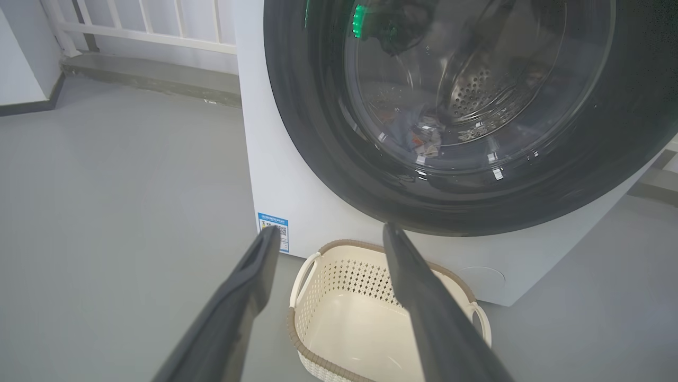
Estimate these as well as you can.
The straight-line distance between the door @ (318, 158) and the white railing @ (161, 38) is 42 inches.
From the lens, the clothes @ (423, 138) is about 14 inches away.
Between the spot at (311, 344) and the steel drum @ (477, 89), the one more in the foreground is the steel drum @ (477, 89).
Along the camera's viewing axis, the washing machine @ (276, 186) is 18 inches out.
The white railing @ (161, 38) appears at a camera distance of 39 inches.
